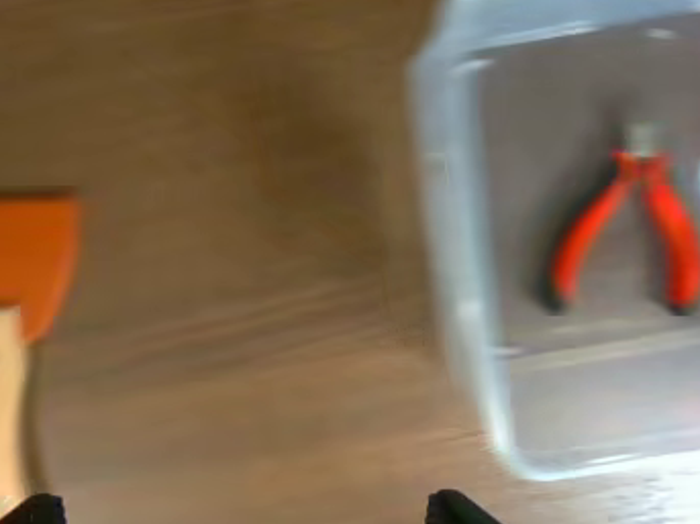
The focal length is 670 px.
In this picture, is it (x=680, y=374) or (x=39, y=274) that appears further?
(x=680, y=374)

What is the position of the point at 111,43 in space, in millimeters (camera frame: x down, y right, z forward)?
(-104, -114, 306)

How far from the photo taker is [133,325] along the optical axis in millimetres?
323

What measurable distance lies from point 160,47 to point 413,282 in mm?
168

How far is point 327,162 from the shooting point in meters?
0.329

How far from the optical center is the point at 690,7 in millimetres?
346

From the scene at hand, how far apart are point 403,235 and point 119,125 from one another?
0.489 ft

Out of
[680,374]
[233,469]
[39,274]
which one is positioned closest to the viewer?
[39,274]

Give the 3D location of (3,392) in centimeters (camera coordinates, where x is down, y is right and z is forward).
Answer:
(6.4, -17.1, 30.2)

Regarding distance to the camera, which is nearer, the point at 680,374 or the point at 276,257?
the point at 276,257

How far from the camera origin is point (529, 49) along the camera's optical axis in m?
0.337

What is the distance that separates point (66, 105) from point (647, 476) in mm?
357

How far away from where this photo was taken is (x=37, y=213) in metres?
0.305

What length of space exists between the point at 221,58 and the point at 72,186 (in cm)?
9.5

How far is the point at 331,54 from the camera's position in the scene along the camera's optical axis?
323 mm

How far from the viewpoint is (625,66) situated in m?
0.345

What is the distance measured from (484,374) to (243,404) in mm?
125

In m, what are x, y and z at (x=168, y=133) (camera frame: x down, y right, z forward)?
(-0.062, -0.089, 0.315)

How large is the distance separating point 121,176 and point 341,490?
199 mm

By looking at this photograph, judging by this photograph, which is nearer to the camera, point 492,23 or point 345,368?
point 492,23

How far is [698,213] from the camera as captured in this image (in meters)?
0.360

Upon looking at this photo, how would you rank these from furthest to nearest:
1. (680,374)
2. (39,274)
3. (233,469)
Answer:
1. (680,374)
2. (233,469)
3. (39,274)

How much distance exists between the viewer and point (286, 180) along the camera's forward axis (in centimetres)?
32.7
